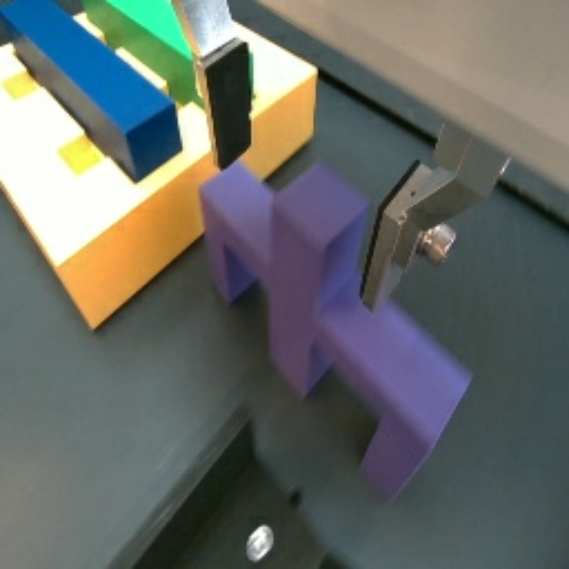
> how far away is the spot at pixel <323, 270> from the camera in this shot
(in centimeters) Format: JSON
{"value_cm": 14}
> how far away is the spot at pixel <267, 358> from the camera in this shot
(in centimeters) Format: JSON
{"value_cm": 23}
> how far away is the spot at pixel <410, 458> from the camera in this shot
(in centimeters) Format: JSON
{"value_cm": 15}
